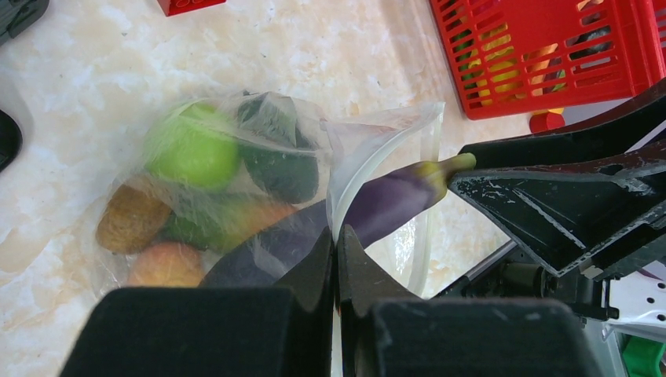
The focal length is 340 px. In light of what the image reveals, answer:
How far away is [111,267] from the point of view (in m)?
0.28

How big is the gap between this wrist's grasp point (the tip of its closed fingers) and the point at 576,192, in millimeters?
129

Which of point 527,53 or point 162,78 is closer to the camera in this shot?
point 162,78

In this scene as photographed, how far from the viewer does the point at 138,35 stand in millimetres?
310

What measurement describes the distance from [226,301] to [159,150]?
29.0cm

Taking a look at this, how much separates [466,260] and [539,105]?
9.45 inches

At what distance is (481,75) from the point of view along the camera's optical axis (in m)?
0.47

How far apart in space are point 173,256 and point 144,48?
0.644 ft

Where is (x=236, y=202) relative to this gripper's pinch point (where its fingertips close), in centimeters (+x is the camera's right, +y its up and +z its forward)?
(-8.6, 0.8, 13.8)

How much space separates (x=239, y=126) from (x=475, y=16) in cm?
35.3

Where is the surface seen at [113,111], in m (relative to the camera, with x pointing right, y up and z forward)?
(-0.198, 0.067, 0.296)

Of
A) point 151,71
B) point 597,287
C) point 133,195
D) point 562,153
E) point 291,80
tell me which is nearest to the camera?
point 562,153

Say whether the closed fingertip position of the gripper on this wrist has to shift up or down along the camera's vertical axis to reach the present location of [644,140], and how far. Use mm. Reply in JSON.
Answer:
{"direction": "up", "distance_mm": 47}

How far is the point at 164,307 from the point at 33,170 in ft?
1.07

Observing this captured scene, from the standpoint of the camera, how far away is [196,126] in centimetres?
28.6

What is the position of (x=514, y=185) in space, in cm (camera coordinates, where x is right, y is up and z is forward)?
(9.9, 0.2, 19.0)

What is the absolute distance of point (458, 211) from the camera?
20.20 inches

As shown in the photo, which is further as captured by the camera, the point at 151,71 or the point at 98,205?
the point at 151,71

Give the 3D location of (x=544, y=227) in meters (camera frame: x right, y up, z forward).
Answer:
(0.118, -0.022, 0.193)

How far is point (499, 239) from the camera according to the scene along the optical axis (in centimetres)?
56.0

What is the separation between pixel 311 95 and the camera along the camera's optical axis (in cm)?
39.8

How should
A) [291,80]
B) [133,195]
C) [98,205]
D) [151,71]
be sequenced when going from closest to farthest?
[133,195] < [98,205] < [151,71] < [291,80]

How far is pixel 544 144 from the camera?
0.21 metres

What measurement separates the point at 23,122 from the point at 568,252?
395 mm

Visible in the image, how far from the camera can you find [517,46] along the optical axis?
41.6cm

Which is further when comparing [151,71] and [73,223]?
[151,71]

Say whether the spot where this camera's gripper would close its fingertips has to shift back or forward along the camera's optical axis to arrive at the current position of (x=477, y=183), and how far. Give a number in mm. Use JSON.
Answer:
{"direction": "forward", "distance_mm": 50}
